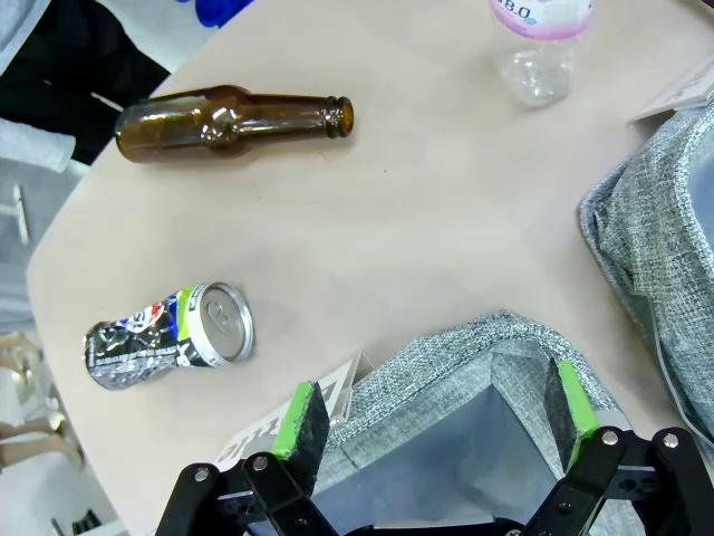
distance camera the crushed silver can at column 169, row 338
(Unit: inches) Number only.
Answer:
9.1
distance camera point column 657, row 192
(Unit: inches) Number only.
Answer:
5.2
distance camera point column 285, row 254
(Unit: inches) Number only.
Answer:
10.5
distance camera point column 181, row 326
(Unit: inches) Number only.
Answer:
8.9
